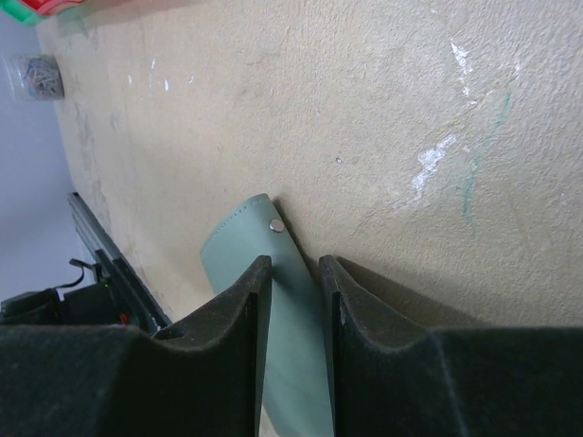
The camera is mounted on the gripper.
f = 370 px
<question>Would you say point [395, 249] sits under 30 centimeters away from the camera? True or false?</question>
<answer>true</answer>
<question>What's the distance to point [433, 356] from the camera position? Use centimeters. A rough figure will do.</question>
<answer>It's roughly 4 centimeters from the lens.</answer>
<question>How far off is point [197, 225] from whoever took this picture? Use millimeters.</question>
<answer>It's about 251 millimeters away.</answer>
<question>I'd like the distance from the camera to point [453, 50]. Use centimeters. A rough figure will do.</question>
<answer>That's 9 centimeters.</answer>
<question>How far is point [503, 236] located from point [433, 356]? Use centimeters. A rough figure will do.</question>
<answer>Looks like 7 centimeters.</answer>
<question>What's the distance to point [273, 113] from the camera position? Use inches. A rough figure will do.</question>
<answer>Approximately 6 inches.</answer>
